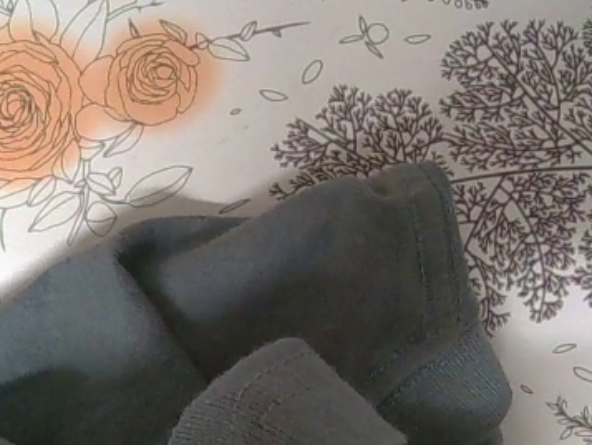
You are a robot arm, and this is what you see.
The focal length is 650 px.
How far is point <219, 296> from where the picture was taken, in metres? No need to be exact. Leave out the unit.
0.16
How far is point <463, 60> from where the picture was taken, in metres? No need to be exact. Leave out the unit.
0.18
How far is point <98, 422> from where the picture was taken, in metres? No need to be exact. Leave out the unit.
0.16
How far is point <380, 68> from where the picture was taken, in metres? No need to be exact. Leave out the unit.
0.18
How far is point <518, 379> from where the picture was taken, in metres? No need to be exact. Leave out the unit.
0.17
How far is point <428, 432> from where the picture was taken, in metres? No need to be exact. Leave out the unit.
0.15
